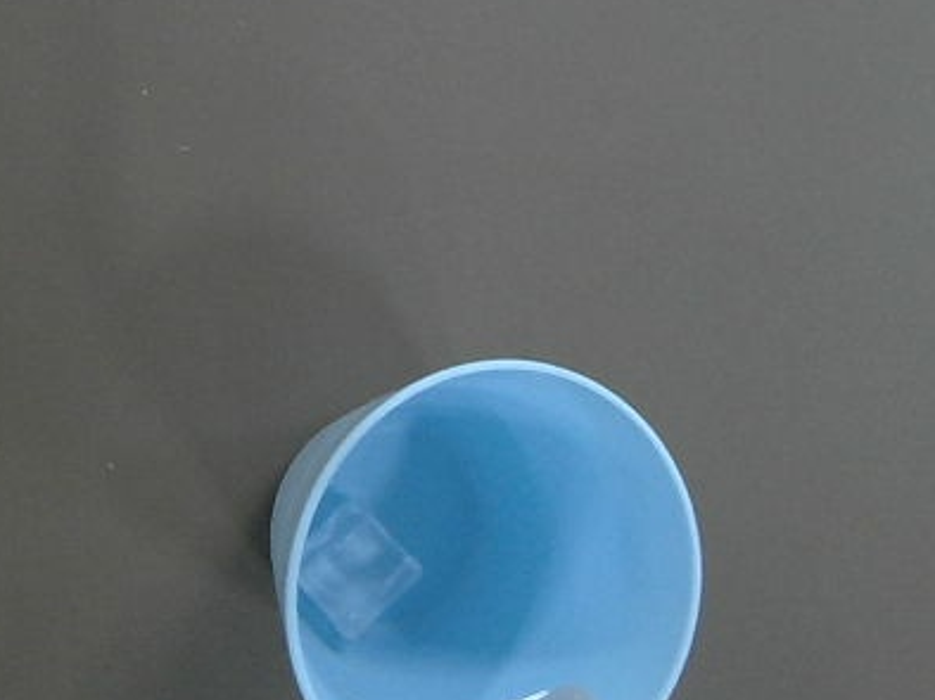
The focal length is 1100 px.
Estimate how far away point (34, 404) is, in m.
0.248
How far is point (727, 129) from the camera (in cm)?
31.5
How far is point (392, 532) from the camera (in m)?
0.261
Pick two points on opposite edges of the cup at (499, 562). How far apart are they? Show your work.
True span ~ 7.8 cm
Edge pixels: (275, 586), (695, 542)
Span in the image = sqrt((695 - 275)**2 + (586 - 542)**2) = 422 px
